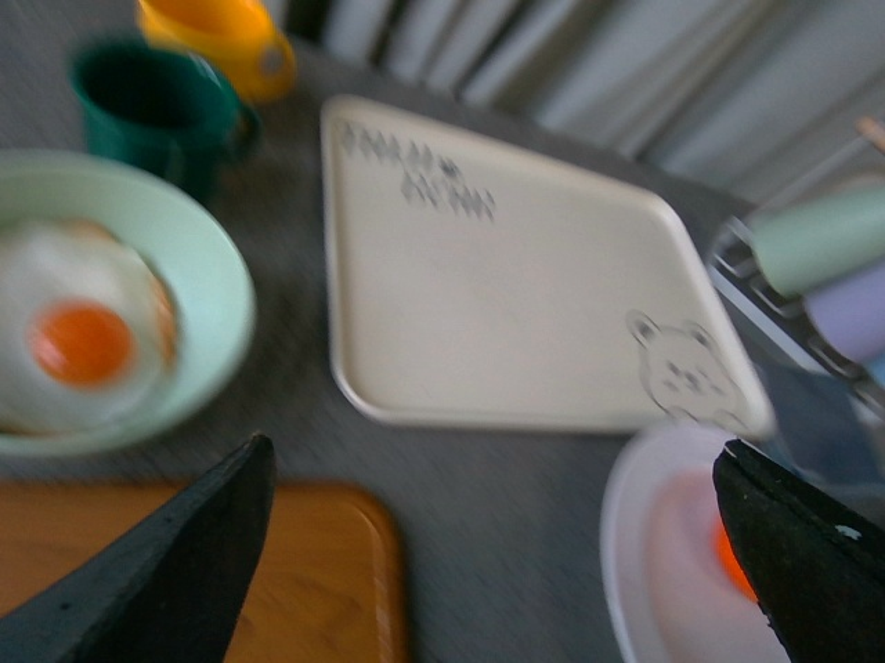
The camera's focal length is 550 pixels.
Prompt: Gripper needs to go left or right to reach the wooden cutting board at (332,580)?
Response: I'm going with left.

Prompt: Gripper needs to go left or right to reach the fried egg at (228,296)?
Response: I'm going with left.

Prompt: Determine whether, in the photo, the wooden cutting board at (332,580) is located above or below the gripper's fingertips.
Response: The wooden cutting board at (332,580) appears below the gripper's fingertips in the photo.

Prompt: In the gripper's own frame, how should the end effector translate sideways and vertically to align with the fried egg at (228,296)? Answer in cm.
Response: The sideways and vertical offset from the gripper's axis to the fried egg at (228,296) is 10.4 centimeters to the left and 3.8 centimeters down.

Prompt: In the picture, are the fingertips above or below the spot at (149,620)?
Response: The fingertips appear above the spot at (149,620) in the picture.

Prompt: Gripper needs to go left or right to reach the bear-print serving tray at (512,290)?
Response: I'm going with right.

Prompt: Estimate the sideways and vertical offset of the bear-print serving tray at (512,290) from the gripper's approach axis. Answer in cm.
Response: Move the gripper 4.4 centimeters to the right and 10.5 centimeters down.

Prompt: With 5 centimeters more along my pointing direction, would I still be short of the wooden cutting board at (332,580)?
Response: Yes

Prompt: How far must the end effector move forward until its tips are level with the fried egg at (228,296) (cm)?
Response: 14.7 centimeters or so.

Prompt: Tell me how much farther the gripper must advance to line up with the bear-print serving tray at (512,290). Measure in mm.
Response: 298 millimeters ahead.

